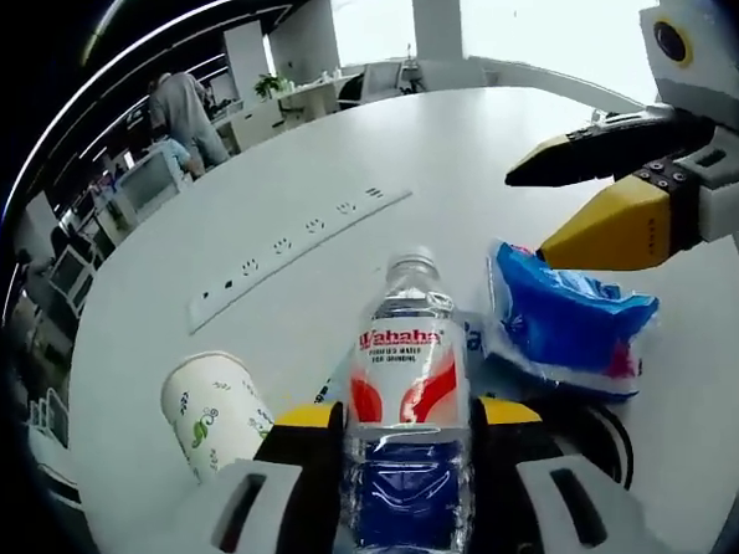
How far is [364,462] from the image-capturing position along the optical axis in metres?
0.08

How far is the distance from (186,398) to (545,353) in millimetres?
198

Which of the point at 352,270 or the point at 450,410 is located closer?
the point at 450,410

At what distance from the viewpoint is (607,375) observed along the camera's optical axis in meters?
0.11

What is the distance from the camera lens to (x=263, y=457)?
6.4cm

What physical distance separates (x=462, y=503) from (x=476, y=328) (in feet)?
0.36

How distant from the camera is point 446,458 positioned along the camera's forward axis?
7.2 centimetres

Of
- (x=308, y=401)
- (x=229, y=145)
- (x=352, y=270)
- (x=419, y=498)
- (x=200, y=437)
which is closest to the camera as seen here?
(x=419, y=498)

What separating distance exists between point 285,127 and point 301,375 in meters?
4.76

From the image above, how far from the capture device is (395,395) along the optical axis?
92mm

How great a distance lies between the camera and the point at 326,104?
2.81 m

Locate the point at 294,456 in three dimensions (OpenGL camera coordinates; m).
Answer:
(-0.025, -0.056, -0.067)

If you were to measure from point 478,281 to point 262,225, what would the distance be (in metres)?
0.27

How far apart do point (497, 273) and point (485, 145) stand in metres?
0.36

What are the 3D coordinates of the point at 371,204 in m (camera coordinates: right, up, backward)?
(0.002, 0.085, -0.299)

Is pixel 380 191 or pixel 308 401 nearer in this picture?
pixel 308 401

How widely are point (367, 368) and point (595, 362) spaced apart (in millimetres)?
144

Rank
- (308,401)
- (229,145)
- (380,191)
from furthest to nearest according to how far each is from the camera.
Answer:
(229,145), (380,191), (308,401)

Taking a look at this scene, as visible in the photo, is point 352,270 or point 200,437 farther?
point 352,270

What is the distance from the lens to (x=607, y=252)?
0.06m

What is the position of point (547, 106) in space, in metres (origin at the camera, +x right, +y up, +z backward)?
(0.636, 0.664, -0.663)

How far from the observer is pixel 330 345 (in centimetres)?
18.5

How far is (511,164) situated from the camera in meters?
0.33
